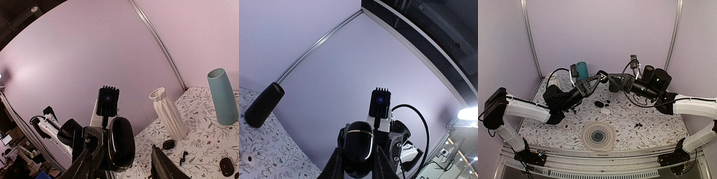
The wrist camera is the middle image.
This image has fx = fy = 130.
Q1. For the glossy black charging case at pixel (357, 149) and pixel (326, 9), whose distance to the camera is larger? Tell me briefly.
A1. Pixel (326, 9), I'd say.

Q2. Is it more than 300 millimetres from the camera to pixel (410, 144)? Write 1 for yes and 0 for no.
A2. 1

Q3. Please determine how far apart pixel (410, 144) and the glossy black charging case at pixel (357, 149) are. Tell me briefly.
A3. Looks like 480 millimetres.

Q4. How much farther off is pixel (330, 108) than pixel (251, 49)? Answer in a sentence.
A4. It's 290 millimetres farther away.

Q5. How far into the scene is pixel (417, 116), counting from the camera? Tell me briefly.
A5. Roughly 694 millimetres from the viewpoint.

